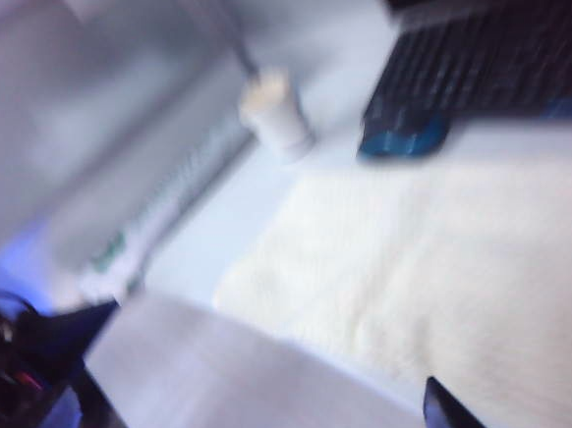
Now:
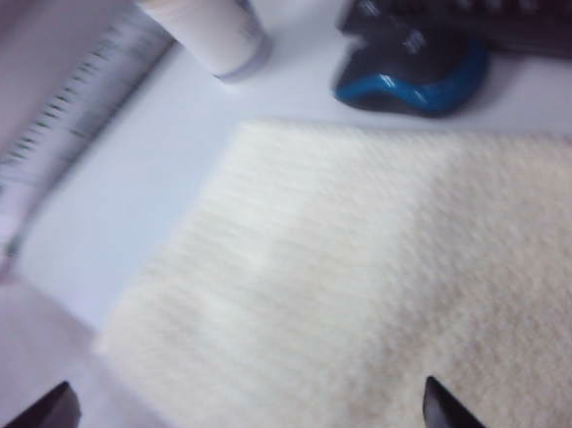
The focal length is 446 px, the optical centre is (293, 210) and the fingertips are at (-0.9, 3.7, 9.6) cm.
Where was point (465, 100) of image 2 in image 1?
[434, 147]
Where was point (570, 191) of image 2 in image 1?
[487, 188]
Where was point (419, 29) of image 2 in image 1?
[407, 108]
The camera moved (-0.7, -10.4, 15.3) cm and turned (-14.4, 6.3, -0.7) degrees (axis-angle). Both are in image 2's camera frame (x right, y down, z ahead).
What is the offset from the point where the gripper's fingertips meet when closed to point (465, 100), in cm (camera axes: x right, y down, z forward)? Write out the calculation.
Match in image 1: (434, 147)
Lens distortion: small
Corrected for the turn = (434, 147) rotated by (14.4, -6.3, 0.7) degrees = (391, 31)
Parallax in x = 391 − 465 = -74 px
Pixels from centre = 391 − 293 = 98 px
Depth = (focal length × move right − pixels from centre × move ahead) ÷ parallax = (446 × (-0.7) − 98 × 15.3) ÷ (-74) = (-312.2 − 1499.4) ÷ (-74) = -1811.6 ÷ (-74) = 24.5 cm
Right of the camera = (x − centre x) × depth ÷ focal length = (465 − 293) × 24.5 ÷ 446 = 9.4 cm
Down from the camera = (y − centre y) × depth ÷ focal length = (100 − 210) × 24.5 ÷ 446 = -6.0 cm
From the fingertips = (right, down, depth) − fingertips = (9.4, -6.0, 24.5) − (-0.9, 3.7, 9.6) = (10.3, -9.7, 14.9) cm
Would the fingertips close on that exact spot? no
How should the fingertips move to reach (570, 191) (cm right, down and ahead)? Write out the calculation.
Match in image 1: (487, 188)
Lens distortion: small
Corrected for the turn = (487, 188) rotated by (14.4, -6.3, 0.7) degrees = (439, 77)
Parallax in x = 439 − 570 = -131 px
Pixels from centre = 439 − 293 = 146 px
Depth = (focal length × move right − pixels from centre × move ahead) ÷ parallax = (446 × (-0.7) − 146 × 15.3) ÷ (-131) = (-312.2 − 2233.8) ÷ (-131) = -2546 ÷ (-131) = 19.4 cm
Right of the camera = (x − centre x) × depth ÷ focal length = (570 − 293) × 19.4 ÷ 446 = 12.0 cm
Down from the camera = (y − centre y) × depth ÷ focal length = (191 − 210) × 19.4 ÷ 446 = -0.8 cm
From the fingertips = (right, down, depth) − fingertips = (12.0, -0.8, 19.4) − (-0.9, 3.7, 9.6) = (12.9, -4.5, 9.8) cm
Would the fingertips close on that exact spot? no
